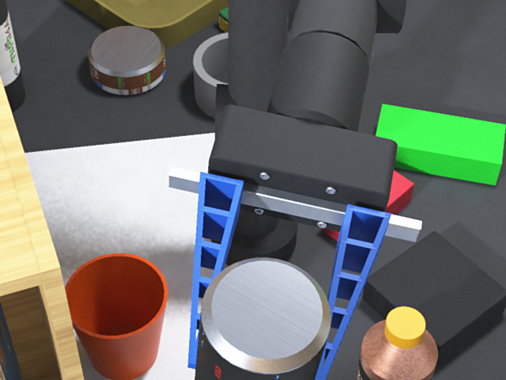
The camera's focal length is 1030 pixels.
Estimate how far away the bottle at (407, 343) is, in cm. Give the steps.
Physical span ≈ 5.7 cm
Edge pixels: (362, 343), (435, 343)
Apparent span = 435 − 362 = 73 px
Distance from the camera = focal length × physical span ÷ apparent span = 1030 × 5.7 ÷ 73 = 80.4 cm
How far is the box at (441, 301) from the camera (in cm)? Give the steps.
Physical span ≈ 9.8 cm
Edge pixels: (393, 260), (477, 332)
Apparent span = √((477 − 393)² + (332 − 260)²) = 111 px
Distance from the camera = focal length × physical span ÷ apparent span = 1030 × 9.8 ÷ 111 = 90.9 cm
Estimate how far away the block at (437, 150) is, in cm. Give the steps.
Physical span ≈ 6.5 cm
Edge pixels: (434, 174), (444, 115)
Apparent span = √((444 − 434)² + (174 − 115)²) = 60 px
Distance from the camera = focal length × physical span ÷ apparent span = 1030 × 6.5 ÷ 60 = 111.6 cm
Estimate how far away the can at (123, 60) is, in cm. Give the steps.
Physical span ≈ 8.4 cm
Edge pixels: (88, 60), (165, 60)
Apparent span = 165 − 88 = 77 px
Distance from the camera = focal length × physical span ÷ apparent span = 1030 × 8.4 ÷ 77 = 112.4 cm
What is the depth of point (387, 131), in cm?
105.8
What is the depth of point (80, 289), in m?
0.875
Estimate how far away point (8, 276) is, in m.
0.614
